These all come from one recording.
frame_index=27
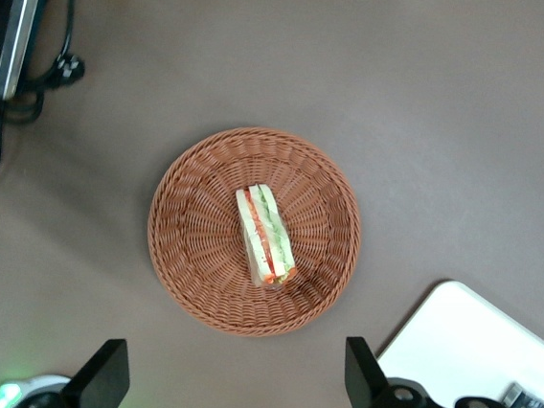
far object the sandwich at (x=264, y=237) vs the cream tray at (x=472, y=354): The cream tray.
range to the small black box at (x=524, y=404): 577 mm.
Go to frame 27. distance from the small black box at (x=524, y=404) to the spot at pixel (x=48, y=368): 775 mm.
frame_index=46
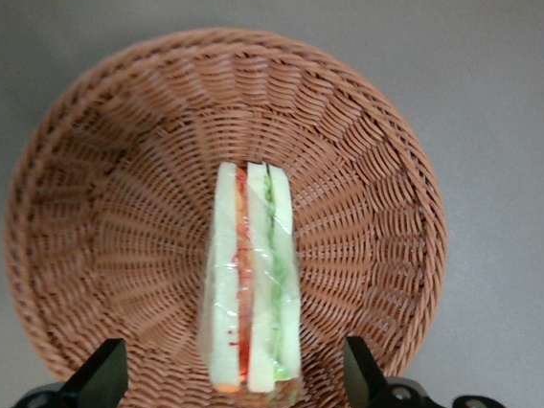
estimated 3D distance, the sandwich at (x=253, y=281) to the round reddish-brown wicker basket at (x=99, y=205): 149 mm.
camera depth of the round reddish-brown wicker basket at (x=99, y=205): 286 mm.
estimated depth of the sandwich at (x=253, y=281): 210 mm.
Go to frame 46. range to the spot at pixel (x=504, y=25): 273 mm.
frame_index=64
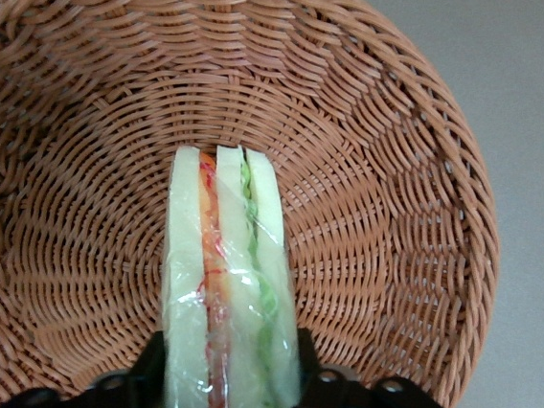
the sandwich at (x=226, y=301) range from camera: 142 mm.
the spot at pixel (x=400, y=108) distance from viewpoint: 168 mm.
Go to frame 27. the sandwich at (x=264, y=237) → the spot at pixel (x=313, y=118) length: 192 mm.
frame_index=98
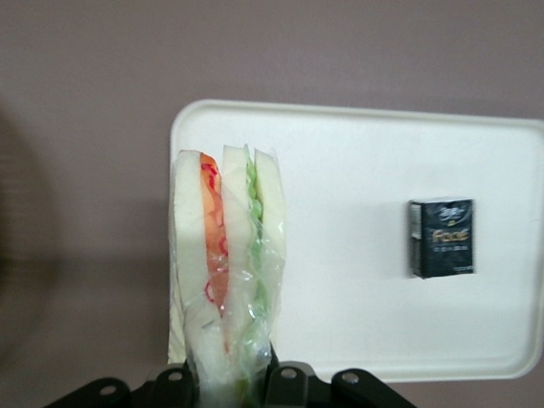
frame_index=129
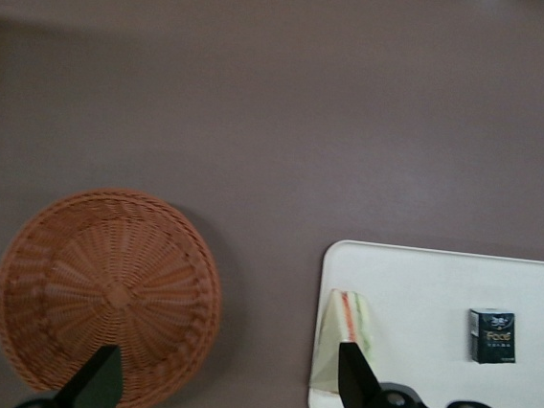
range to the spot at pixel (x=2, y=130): 555 mm.
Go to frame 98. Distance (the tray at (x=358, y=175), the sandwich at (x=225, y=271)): 242 mm.
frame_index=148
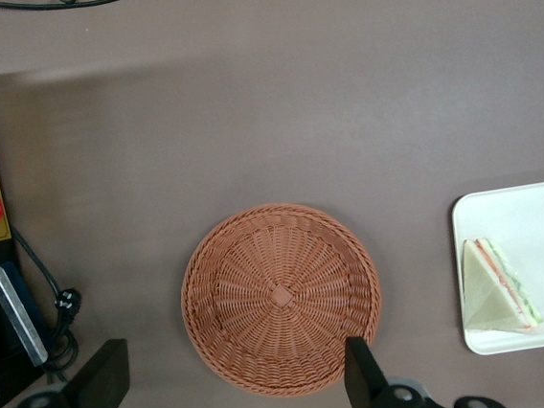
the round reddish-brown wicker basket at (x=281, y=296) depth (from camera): 582 mm.
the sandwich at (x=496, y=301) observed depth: 549 mm.
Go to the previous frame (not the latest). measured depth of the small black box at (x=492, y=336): 502 mm.
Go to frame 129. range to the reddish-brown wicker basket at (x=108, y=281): 524 mm.
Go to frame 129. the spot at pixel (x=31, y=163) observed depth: 551 mm.
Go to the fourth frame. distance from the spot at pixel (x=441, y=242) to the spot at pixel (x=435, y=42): 188 mm.
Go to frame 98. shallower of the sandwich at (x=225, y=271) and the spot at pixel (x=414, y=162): The sandwich at (x=225, y=271).
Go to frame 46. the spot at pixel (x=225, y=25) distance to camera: 275 mm.
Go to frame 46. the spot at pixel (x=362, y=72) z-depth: 279 mm.
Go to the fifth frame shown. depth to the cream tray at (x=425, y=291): 530 mm.
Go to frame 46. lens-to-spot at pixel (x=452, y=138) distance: 285 mm.
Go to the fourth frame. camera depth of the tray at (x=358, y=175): 350 mm.
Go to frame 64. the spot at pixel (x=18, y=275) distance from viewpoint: 209 mm.
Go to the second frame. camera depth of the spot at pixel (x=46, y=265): 259 mm.
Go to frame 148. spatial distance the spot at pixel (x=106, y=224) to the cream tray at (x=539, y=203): 686 mm.
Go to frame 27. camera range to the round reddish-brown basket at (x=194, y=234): 554 mm.
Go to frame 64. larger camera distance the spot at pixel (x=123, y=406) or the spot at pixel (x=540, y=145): The spot at pixel (x=540, y=145).
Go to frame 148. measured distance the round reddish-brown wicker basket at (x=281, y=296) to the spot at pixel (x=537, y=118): 483 mm.
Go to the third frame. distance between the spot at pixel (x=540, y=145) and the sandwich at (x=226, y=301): 205 mm.
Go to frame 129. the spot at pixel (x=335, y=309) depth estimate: 526 mm.
